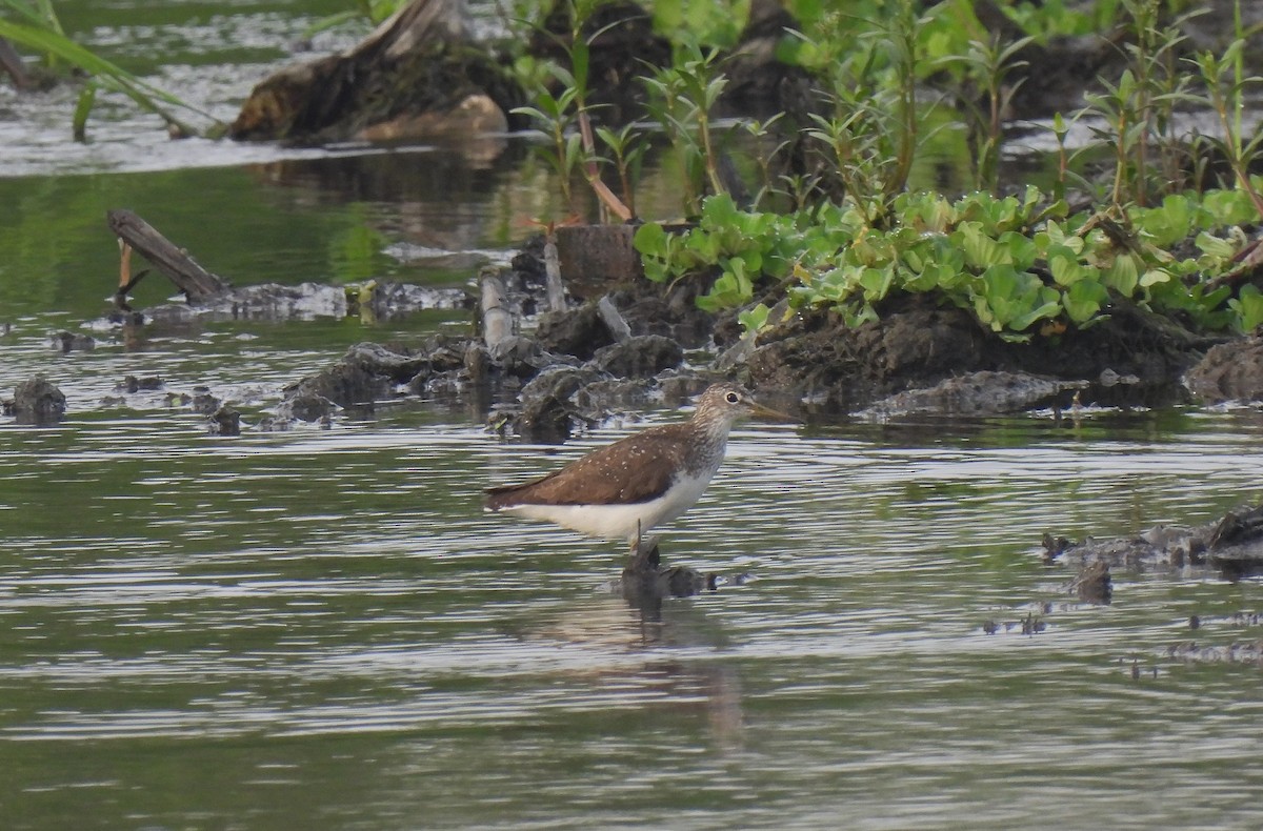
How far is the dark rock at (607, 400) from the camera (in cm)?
1114.1
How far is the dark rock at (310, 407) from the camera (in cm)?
1084.4
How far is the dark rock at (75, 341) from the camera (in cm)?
1314.8
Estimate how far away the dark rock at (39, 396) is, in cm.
1103.9
